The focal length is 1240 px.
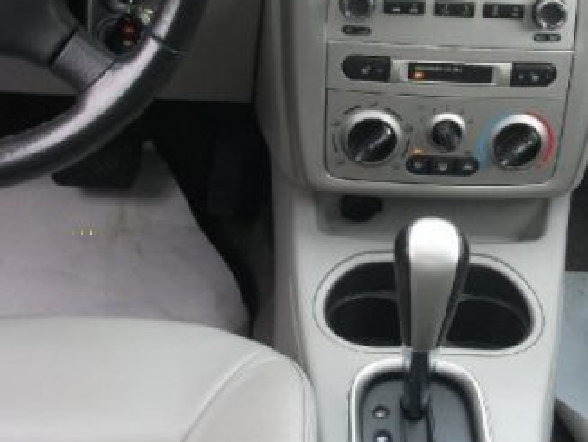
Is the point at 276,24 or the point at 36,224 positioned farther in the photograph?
the point at 36,224

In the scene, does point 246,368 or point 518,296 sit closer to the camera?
point 246,368

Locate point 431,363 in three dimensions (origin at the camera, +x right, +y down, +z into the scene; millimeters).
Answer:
(156, 161, 1405)

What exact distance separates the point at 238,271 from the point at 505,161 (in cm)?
62

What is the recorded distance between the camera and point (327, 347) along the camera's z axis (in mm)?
1466

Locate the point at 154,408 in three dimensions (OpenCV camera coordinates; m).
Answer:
(-0.12, 0.17, 1.13)

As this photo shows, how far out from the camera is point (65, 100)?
1863 mm

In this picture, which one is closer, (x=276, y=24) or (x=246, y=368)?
(x=246, y=368)

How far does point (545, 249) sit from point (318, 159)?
0.32m

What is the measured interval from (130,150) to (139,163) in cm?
5

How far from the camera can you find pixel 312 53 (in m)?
1.38

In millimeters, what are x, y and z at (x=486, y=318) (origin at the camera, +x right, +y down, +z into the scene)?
(246, 125, 1581)

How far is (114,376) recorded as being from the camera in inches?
45.7

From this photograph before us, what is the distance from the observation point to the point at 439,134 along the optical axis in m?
1.41

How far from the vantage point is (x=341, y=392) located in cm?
142

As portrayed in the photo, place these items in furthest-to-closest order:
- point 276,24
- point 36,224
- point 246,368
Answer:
point 36,224 > point 276,24 > point 246,368

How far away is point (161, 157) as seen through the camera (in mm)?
2036

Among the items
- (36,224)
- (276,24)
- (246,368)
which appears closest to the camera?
(246,368)

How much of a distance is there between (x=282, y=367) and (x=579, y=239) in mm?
1011

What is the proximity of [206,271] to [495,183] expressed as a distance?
1.94ft

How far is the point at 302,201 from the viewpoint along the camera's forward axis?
158cm

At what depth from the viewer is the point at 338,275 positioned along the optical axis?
1535 millimetres

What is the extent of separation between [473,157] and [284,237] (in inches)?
12.0
